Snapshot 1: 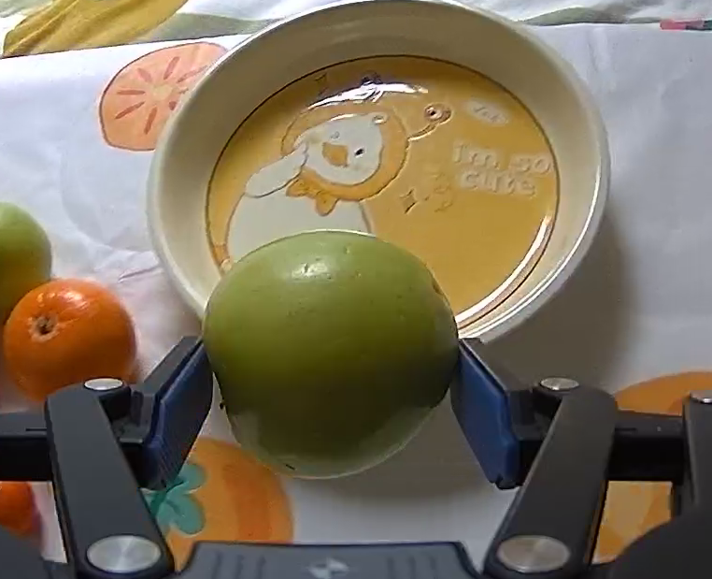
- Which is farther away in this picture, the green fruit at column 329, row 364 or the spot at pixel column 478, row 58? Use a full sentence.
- Of the pair the green fruit at column 329, row 364 and the spot at pixel column 478, row 58, the one farther out is the spot at pixel column 478, row 58.
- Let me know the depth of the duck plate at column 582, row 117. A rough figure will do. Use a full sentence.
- The camera's distance to the duck plate at column 582, row 117 comes out to 0.29 metres.
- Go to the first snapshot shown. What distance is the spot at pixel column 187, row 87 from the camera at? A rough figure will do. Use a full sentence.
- The spot at pixel column 187, row 87 sits 0.38 metres from the camera.
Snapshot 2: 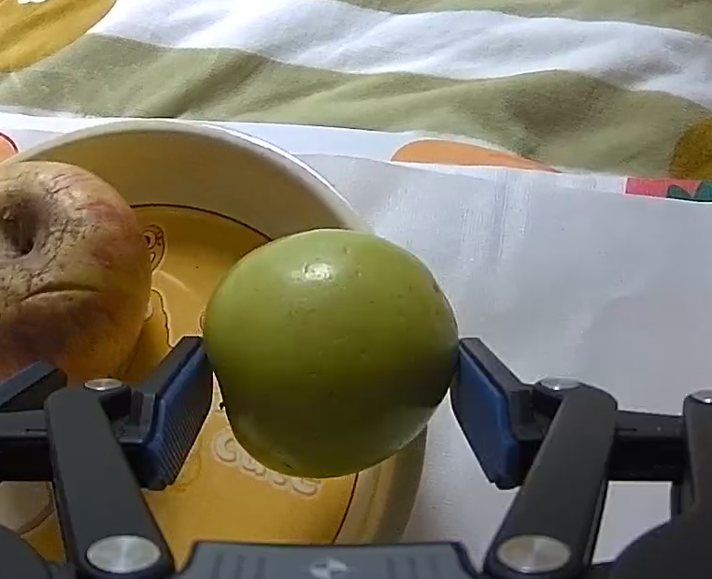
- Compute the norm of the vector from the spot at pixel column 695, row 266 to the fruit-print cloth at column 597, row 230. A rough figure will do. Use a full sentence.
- The spot at pixel column 695, row 266 and the fruit-print cloth at column 597, row 230 sit about 0.04 metres from each other.
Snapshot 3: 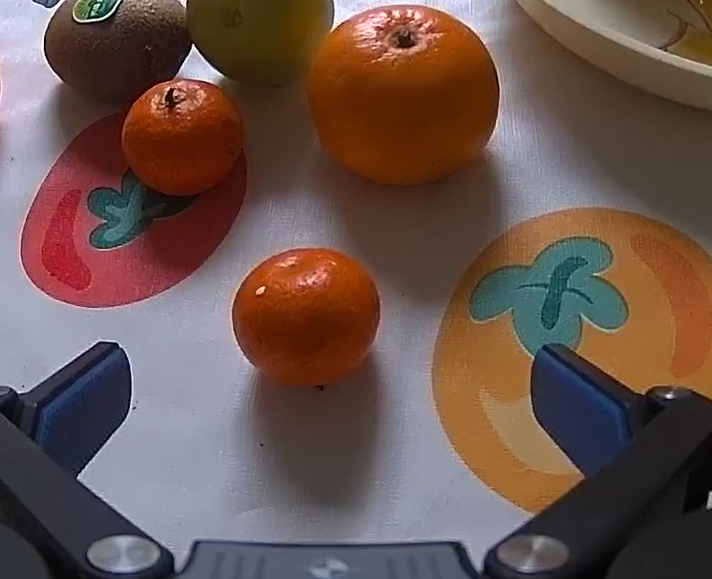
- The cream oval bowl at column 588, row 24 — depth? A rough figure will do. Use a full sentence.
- In this image, the depth of the cream oval bowl at column 588, row 24 is roughly 0.20 metres.
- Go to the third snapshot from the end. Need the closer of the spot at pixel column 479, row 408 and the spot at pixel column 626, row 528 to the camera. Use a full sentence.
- Depth-wise, of the spot at pixel column 479, row 408 and the spot at pixel column 626, row 528, the nearer is the spot at pixel column 479, row 408.
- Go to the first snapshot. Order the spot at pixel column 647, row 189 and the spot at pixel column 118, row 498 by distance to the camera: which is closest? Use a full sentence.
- When the spot at pixel column 647, row 189 and the spot at pixel column 118, row 498 are compared by distance to the camera, the closer is the spot at pixel column 118, row 498.
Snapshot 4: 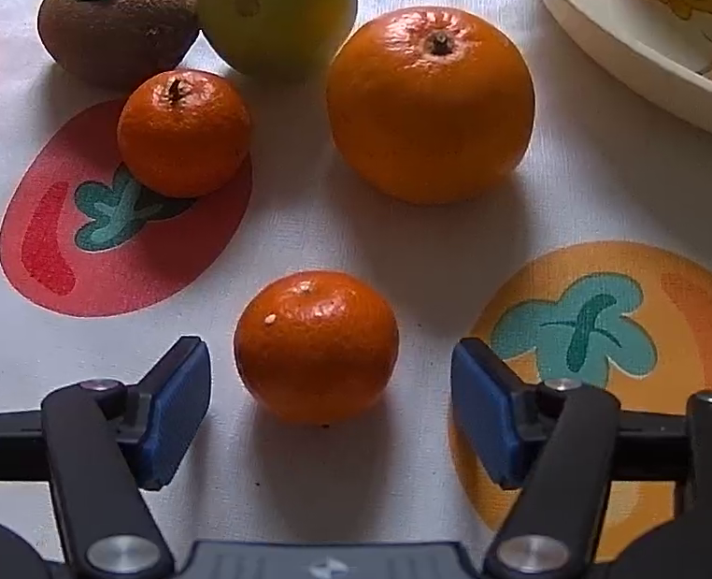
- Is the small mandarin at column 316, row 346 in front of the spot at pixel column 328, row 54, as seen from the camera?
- yes
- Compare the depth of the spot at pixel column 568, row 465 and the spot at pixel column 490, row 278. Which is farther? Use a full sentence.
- Comparing the spot at pixel column 490, row 278 and the spot at pixel column 568, row 465, the more distant object is the spot at pixel column 490, row 278.
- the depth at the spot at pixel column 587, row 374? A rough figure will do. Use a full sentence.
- From where the picture was taken, the spot at pixel column 587, row 374 is about 0.17 metres away.
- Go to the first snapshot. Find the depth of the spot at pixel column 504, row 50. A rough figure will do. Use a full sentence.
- The estimated depth of the spot at pixel column 504, row 50 from the camera is 0.32 metres.
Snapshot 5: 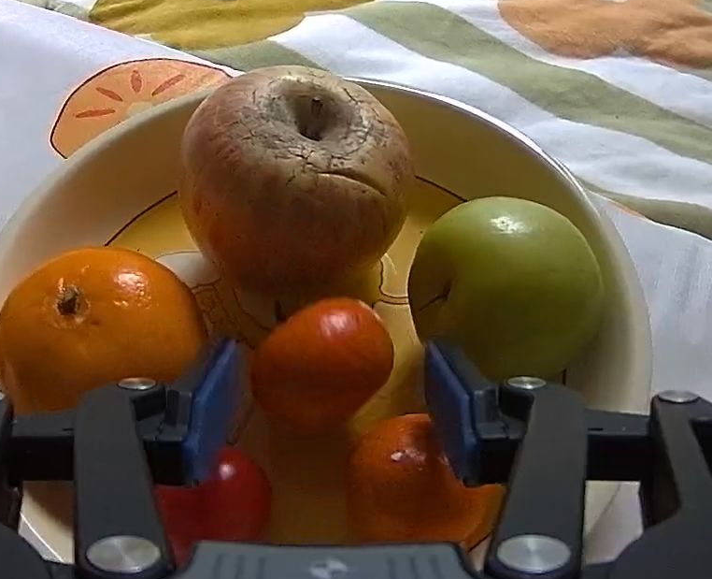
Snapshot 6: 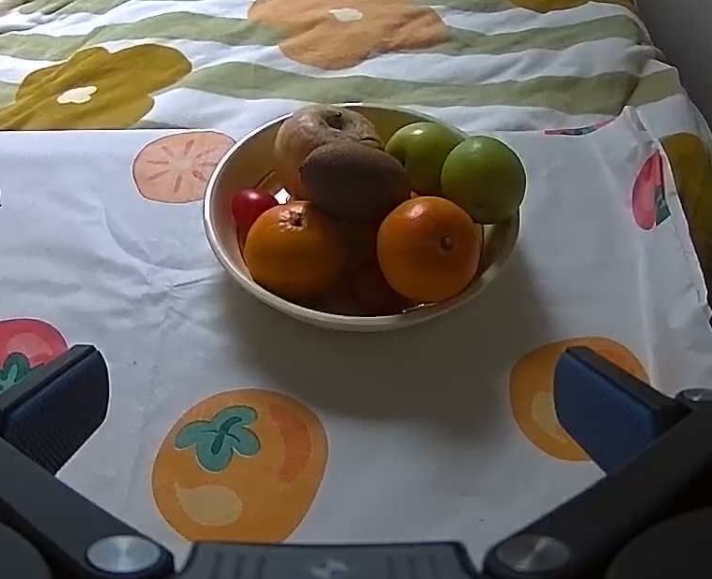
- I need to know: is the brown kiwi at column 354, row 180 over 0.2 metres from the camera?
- yes
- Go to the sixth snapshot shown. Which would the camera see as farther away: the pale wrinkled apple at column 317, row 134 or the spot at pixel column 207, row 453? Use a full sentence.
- Comparing the pale wrinkled apple at column 317, row 134 with the spot at pixel column 207, row 453, the object at greater depth is the pale wrinkled apple at column 317, row 134.
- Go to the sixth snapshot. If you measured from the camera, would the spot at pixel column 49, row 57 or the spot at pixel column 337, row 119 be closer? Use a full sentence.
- Weighing the spot at pixel column 49, row 57 against the spot at pixel column 337, row 119 for camera distance, the nearer is the spot at pixel column 337, row 119.
